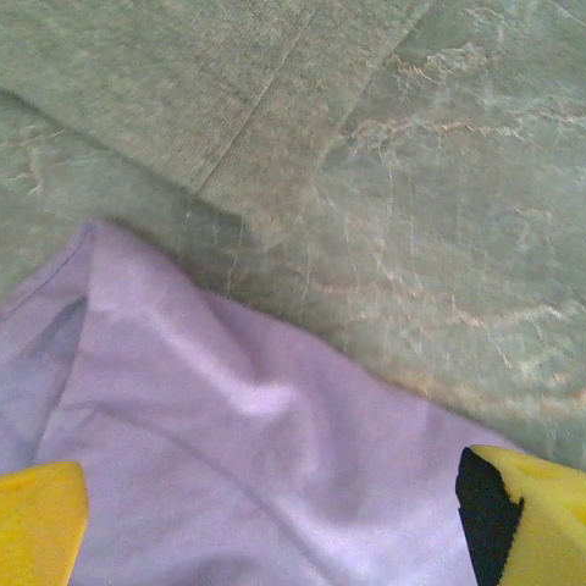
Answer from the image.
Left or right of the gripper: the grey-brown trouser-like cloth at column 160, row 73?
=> left
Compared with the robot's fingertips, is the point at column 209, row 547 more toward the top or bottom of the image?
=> bottom
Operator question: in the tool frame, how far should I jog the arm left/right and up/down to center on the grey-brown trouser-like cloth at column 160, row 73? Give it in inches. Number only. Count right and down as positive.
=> [-1, -3]
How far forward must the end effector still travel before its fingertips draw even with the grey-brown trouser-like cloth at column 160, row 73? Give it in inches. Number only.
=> 2
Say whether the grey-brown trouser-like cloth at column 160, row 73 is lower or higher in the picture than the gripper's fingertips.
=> higher
